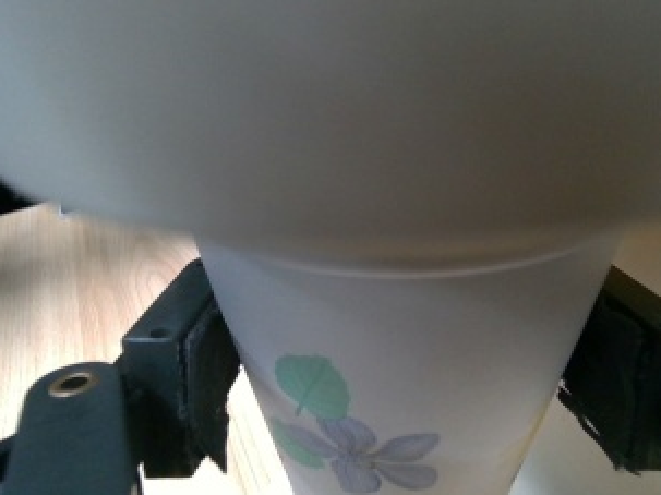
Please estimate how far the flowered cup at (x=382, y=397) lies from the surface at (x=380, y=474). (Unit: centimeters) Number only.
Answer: 1.6
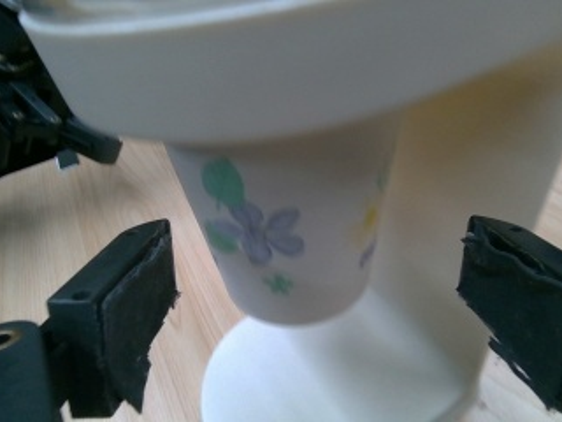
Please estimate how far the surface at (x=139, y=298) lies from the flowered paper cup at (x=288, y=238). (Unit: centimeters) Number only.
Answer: 3.7
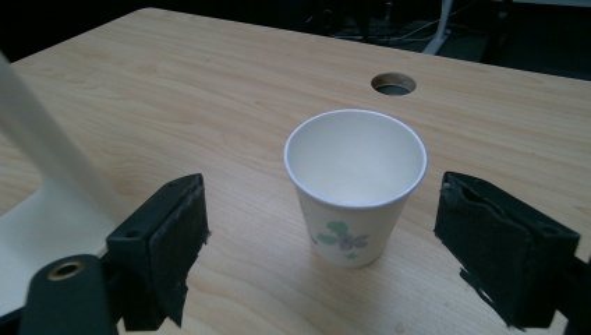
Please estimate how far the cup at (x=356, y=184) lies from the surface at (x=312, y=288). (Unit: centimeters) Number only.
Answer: 7.1
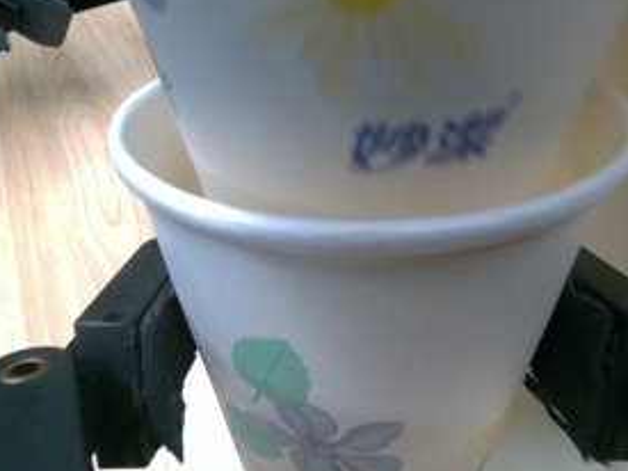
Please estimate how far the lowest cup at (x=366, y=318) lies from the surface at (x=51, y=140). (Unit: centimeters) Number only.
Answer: 27.5
